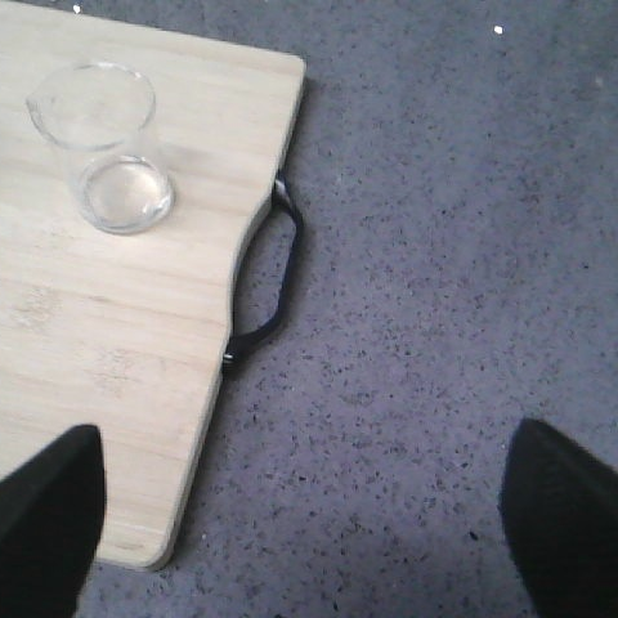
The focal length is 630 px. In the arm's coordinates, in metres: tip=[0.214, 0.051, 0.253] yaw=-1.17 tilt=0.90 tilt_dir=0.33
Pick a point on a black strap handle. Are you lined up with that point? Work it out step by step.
Black strap handle: at (242, 344)
Going straight down, the gripper lands at: (290, 575)
Error right in the image ~ -0.020 m
Error up in the image ~ 0.091 m
Image right, in the arm's axes = (cos(yaw), sin(yaw)) = (cos(-1.17), sin(-1.17)) = (0.390, -0.921)
Image up, in the arm's axes = (-sin(yaw), cos(yaw)) = (0.921, 0.390)
Move = error right * image right + error up * image up = -0.020 * (0.390, -0.921) + 0.091 * (0.921, 0.390) = (0.076, 0.054) m
Target = tip + move = (0.214, 0.051) + (0.076, 0.054) = (0.290, 0.105) m
Length of the move = sqrt(0.076**2 + 0.054**2) = 0.093 m
Lined up (within 0.02 m)? 0.093 >= 0.02, so no
